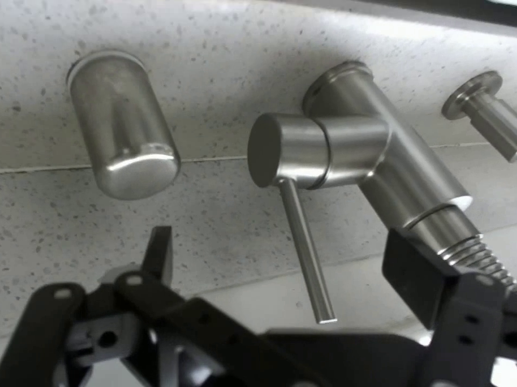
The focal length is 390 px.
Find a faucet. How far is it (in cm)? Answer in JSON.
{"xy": [405, 162], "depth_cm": 23.2}
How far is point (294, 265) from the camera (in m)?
0.268
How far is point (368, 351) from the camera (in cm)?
8.8
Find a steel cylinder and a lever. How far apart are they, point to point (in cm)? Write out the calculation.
Steel cylinder: at (122, 123), depth ≈ 18.2 cm
Lever: at (307, 251), depth ≈ 20.2 cm
Difference in the image plane ≈ 11.0 cm
Depth difference = 20.2 - 18.2 = 2.0 cm
Total distance = √(difference in the image plane² + depth difference²) = √(11.0² + 2.0²) = 11.2 cm
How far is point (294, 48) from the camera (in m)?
0.244
